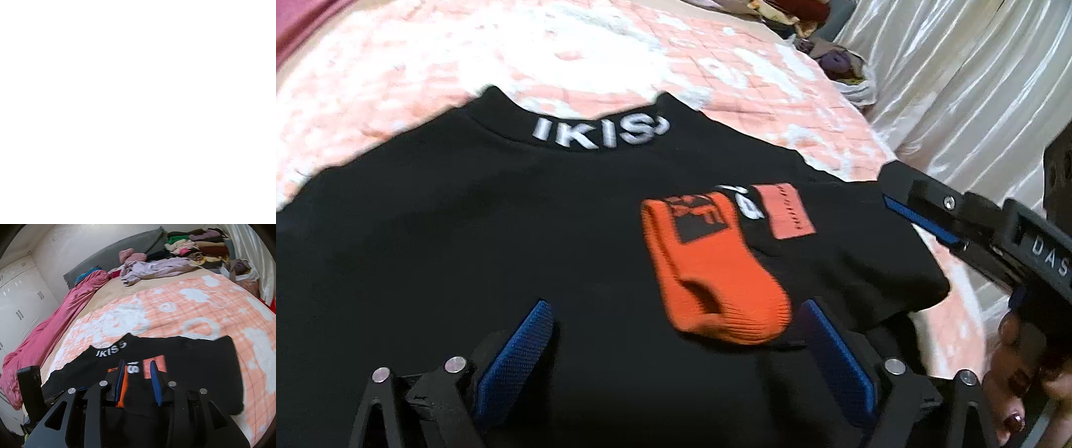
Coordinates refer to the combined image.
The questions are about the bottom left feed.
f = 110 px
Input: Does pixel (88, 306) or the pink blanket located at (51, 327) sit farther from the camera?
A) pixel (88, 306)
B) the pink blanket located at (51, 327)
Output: A
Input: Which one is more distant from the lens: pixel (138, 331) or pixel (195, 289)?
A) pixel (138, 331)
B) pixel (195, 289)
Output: B
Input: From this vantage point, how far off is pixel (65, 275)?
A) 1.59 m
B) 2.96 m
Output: A
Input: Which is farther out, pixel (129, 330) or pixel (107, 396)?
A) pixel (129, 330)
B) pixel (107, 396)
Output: A
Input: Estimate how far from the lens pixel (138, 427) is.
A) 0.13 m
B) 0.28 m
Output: A
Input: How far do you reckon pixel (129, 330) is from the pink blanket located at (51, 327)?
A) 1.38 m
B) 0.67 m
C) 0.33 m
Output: B
